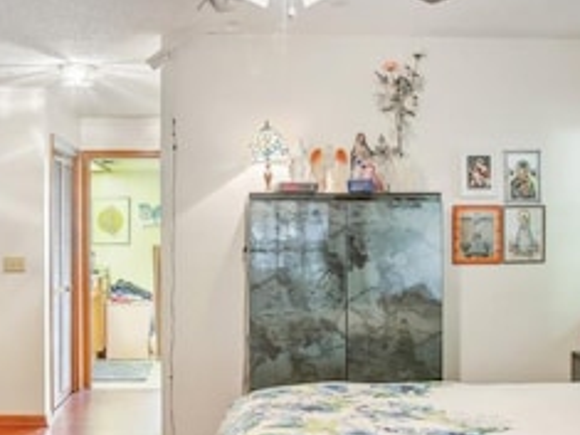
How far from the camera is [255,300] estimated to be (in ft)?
12.1

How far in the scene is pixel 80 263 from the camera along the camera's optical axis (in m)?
6.16

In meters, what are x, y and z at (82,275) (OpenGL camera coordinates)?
(-1.84, -0.52, -6.18)

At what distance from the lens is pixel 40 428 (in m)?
4.90

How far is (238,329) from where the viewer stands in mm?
3946

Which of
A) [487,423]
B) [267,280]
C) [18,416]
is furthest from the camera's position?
[18,416]

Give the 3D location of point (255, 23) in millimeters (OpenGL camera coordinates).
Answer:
(-193, 1010, -3840)

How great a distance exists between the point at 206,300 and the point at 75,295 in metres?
2.66

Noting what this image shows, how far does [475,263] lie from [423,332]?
63 centimetres

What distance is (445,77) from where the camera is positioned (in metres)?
4.17

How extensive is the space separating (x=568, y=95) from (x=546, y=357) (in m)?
1.51

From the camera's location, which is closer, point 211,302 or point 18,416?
point 211,302

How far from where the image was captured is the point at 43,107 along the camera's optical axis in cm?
514

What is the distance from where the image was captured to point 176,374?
152 inches

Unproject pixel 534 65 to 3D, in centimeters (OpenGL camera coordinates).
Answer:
(138, 85, -423)

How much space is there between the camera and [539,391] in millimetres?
2556

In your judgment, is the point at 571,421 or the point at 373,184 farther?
the point at 373,184

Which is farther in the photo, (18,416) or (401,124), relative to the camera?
(18,416)

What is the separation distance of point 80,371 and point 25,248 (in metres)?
1.64

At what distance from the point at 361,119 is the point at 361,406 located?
212cm

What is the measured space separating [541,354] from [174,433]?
7.04 ft

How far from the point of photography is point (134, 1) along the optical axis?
3.38 meters

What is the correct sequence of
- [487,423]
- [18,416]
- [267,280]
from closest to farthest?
1. [487,423]
2. [267,280]
3. [18,416]
